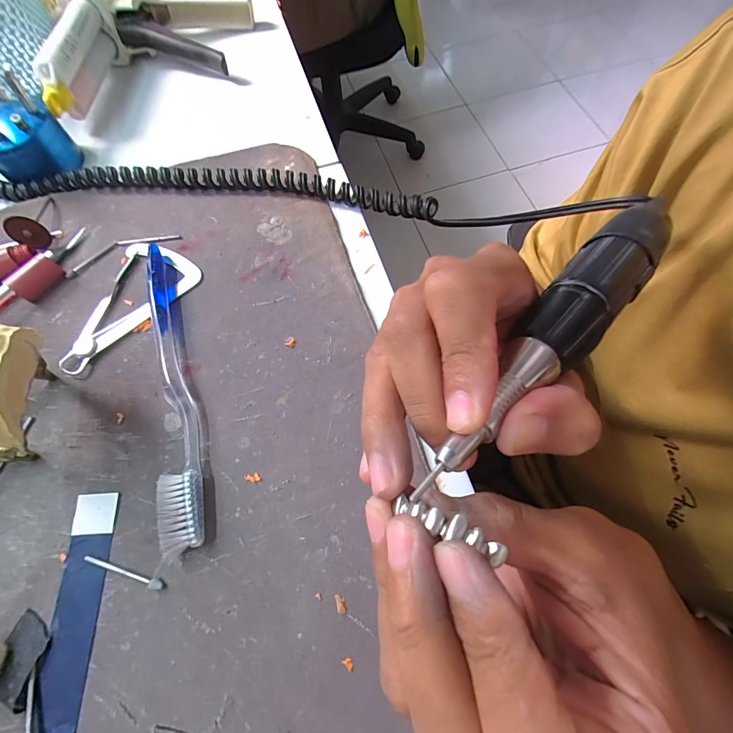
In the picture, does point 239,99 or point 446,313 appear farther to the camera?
point 239,99

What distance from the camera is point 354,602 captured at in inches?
6.69

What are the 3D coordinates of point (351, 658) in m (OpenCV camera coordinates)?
(-0.006, 0.125, 0.161)

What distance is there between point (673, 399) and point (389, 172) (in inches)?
54.93

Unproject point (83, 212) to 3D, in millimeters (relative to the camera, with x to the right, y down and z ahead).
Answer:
(-212, -115, 282)

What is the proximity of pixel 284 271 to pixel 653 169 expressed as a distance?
0.779ft

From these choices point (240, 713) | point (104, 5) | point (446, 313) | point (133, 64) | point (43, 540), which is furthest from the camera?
point (133, 64)

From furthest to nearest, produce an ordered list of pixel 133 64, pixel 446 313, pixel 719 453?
1. pixel 133 64
2. pixel 719 453
3. pixel 446 313

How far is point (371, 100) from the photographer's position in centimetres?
143.4

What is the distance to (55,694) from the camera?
16.1cm

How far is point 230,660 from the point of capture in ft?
0.537

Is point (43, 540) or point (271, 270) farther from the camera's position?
point (271, 270)

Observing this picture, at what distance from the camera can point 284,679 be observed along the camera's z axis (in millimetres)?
160

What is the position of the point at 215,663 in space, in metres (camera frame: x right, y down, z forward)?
(-0.066, 0.129, 0.164)

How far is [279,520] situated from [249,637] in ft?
0.159

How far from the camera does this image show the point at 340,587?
173mm

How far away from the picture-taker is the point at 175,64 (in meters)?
0.349

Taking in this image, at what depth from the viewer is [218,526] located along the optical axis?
0.187 metres

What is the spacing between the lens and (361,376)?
216mm

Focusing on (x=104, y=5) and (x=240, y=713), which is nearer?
(x=240, y=713)

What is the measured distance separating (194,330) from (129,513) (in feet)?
0.351

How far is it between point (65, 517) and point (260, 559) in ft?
0.343

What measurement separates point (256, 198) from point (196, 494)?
20.8 cm
